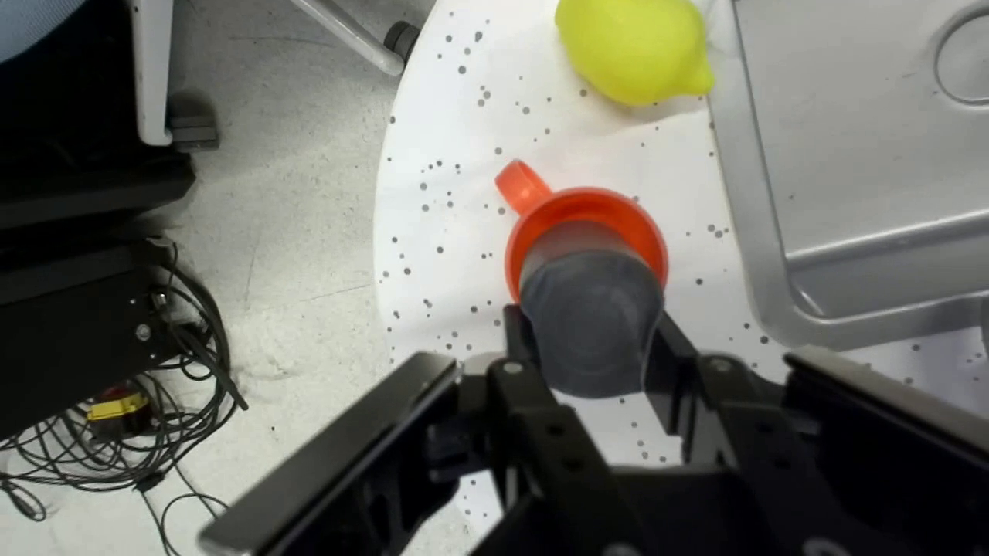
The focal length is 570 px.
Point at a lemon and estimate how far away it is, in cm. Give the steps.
Pixel: (633, 39)
Edge pixels: (566, 52), (705, 52)
Size in pixels = 705 - 566 = 139 px
True size ~ 4.6 cm
Depth = focal length * true size / size in pixels = 570 * 4.6 / 139 = 18.9 cm
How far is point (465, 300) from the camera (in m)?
0.257
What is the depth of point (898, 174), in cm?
26.7
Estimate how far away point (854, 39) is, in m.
0.256
